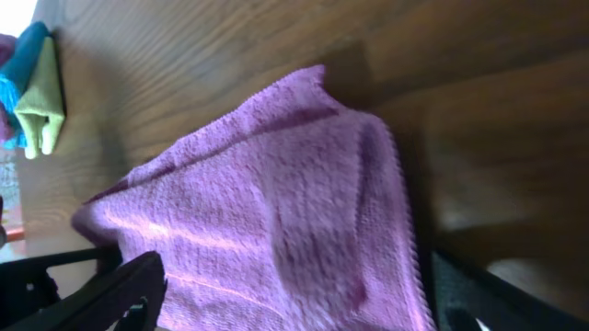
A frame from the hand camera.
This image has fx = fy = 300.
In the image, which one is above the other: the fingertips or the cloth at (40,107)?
the cloth at (40,107)
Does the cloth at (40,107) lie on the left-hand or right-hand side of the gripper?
left
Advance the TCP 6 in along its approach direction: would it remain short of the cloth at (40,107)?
yes
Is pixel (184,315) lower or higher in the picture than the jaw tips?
lower
